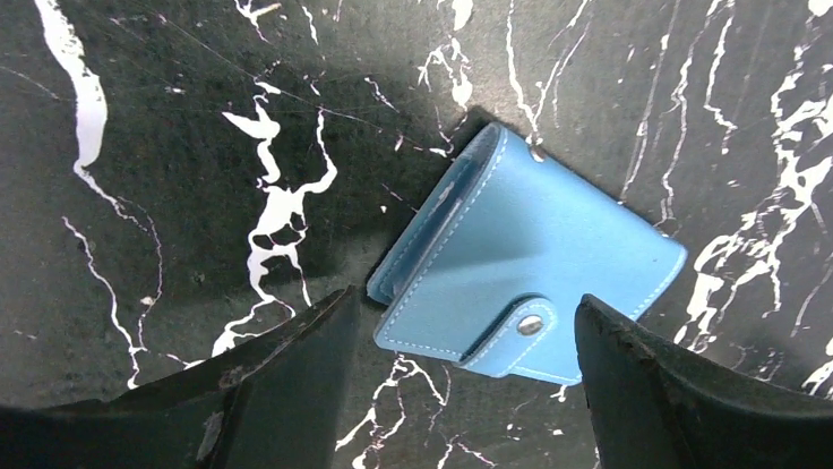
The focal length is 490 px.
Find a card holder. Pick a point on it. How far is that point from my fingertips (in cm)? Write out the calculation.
Where the fingertips would meet: pixel (463, 298), depth ≈ 14.9 cm
Card holder: pixel (517, 240), depth ≈ 16.0 cm
Ahead = object depth − fingertip depth = 16.0 − 14.9 = 1.1 cm
Right of the fingertips ≈ 1.8 cm
Down from the fingertips ≈ -1.8 cm
Total distance = √(ahead² + right² + down²) = √(1.1² + 1.8² + (-1.8)²) = 2.8 cm
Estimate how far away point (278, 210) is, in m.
0.143
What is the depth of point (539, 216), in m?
0.157
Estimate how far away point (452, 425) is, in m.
0.229
